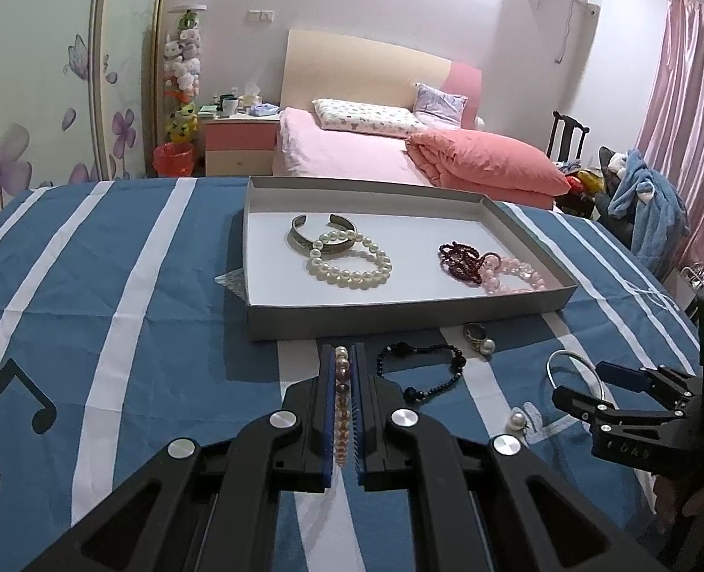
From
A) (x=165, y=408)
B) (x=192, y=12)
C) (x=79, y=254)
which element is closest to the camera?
(x=165, y=408)

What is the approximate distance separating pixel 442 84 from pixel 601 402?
244.7cm

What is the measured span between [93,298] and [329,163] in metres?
1.226

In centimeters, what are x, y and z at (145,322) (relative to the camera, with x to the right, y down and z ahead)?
(-15.1, 2.8, 20.7)

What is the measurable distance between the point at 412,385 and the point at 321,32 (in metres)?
2.204

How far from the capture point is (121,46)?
97.4 centimetres

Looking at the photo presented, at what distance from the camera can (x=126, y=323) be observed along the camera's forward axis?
201mm

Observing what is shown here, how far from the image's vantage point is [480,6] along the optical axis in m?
1.665

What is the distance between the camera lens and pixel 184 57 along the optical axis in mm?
1400

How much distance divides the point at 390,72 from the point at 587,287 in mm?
2100

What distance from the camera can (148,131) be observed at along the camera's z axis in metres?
1.658

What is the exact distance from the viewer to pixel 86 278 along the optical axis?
0.221 m

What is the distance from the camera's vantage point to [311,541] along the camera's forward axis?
0.128 meters

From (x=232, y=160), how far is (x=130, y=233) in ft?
5.734

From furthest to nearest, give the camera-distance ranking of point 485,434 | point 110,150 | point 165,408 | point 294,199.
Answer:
point 110,150 > point 294,199 > point 485,434 > point 165,408

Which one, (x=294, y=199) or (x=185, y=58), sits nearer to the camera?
(x=294, y=199)

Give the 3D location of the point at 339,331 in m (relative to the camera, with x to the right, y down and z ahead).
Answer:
(-0.008, 0.031, 0.229)

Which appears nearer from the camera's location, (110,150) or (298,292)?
(298,292)

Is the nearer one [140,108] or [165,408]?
[165,408]

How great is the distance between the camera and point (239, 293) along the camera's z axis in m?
0.249

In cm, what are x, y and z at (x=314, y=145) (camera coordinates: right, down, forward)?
(-17.5, -66.4, 145.3)

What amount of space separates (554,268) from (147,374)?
0.398 metres

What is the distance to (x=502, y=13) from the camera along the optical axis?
1716 mm
